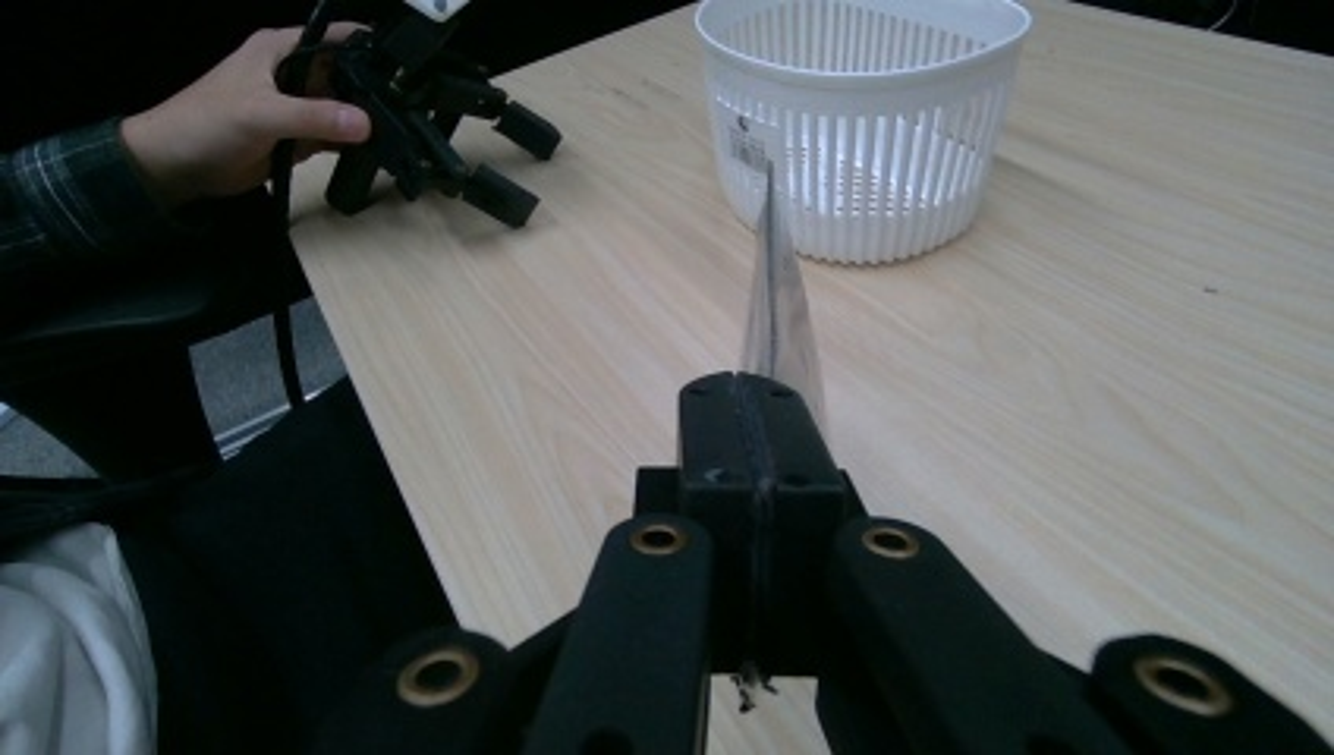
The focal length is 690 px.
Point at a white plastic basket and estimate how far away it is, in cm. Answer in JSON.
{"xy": [860, 86], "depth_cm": 27.4}
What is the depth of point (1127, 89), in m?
0.432
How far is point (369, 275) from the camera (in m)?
0.400
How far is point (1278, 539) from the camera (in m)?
0.222
